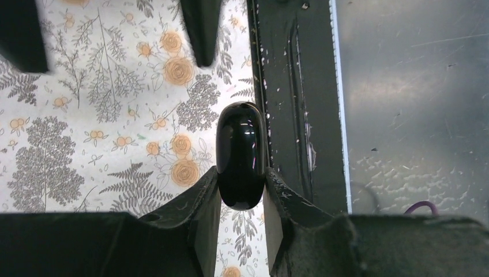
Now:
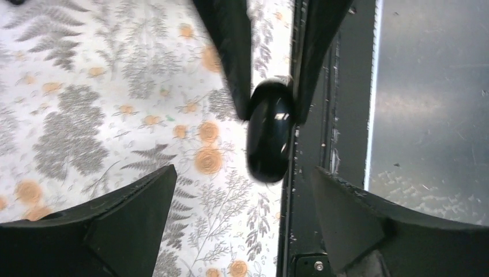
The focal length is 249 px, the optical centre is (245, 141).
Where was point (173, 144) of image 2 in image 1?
[148, 161]
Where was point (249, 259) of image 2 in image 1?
[241, 264]
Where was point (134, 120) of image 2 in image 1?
[105, 144]
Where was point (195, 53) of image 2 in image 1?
[157, 69]
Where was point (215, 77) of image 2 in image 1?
[180, 90]
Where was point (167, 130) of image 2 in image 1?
[140, 148]
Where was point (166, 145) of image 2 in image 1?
[141, 164]
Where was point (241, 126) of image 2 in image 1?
[213, 134]
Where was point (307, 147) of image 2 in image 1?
[282, 145]
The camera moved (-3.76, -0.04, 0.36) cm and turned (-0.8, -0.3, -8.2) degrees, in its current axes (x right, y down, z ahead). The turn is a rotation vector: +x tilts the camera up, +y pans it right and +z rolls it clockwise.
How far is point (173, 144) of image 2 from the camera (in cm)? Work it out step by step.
In image 1: (148, 161)
Lens distortion: small
Corrected for the turn = (148, 161) rotated by (0.8, 0.3, 8.2) degrees = (148, 144)
Shift in x = 148 - 173 = -25 px
Pixels from centre = 148 - 245 = -97 px
Depth = (focal length * move right - pixels from centre * move ahead) / shift = (249 * (-3.76) - (-97) * 0.36) / (-25) = (-936.24 - (-34.92)) / (-25) = -901.32 / (-25) = 36.1 cm
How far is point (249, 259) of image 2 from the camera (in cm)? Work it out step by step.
In image 1: (241, 264)
Lens distortion: small
Corrected for the turn = (241, 264) rotated by (0.8, 0.3, 8.2) degrees = (225, 258)
Shift in x = 225 - 249 = -24 px
Pixels from centre = 225 - 245 = -20 px
Depth = (focal length * move right - pixels from centre * move ahead) / shift = (249 * (-3.76) - (-20) * 0.36) / (-24) = (-936.24 - (-7.2)) / (-24) = -929.04 / (-24) = 38.7 cm
